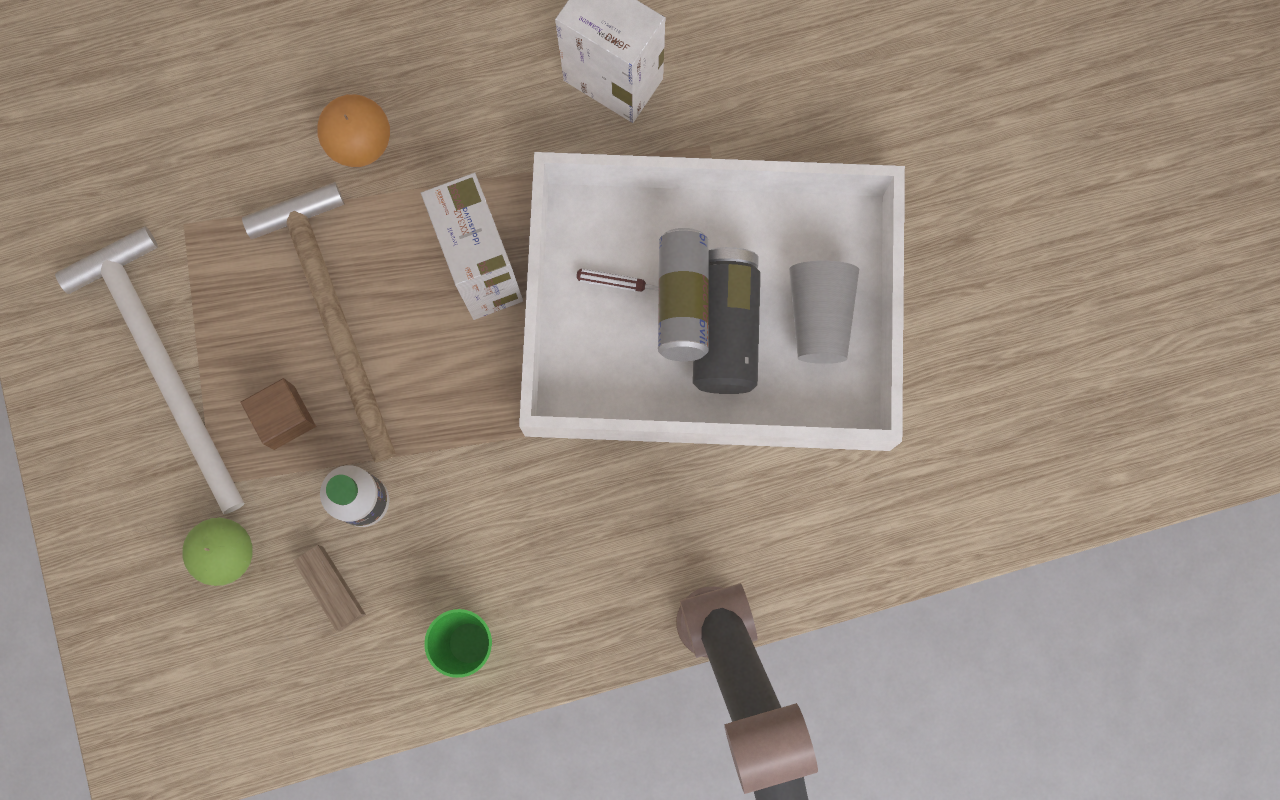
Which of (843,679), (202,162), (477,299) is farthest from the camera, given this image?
(843,679)

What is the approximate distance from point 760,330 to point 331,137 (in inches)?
20.28

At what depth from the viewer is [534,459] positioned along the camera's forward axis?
5.119 feet

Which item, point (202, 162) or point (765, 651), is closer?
point (202, 162)

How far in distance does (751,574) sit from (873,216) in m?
0.424

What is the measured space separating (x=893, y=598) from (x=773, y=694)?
14.34 inches

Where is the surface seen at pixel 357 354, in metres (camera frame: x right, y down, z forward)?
(-0.309, -0.050, 1.560)

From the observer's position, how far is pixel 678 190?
1606 millimetres

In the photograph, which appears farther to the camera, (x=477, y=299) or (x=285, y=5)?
(x=285, y=5)

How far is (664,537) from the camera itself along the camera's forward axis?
5.072 ft

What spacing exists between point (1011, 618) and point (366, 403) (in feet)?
3.809

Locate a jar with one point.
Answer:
(731, 323)

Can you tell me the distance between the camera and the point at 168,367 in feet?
5.102

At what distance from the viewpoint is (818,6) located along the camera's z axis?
164.9 cm

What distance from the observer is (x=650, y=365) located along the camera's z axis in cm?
157.3

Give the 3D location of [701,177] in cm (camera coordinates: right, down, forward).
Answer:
(6.8, -24.4, 156.5)

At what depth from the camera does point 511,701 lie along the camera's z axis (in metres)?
1.517

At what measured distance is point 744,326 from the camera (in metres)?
1.513
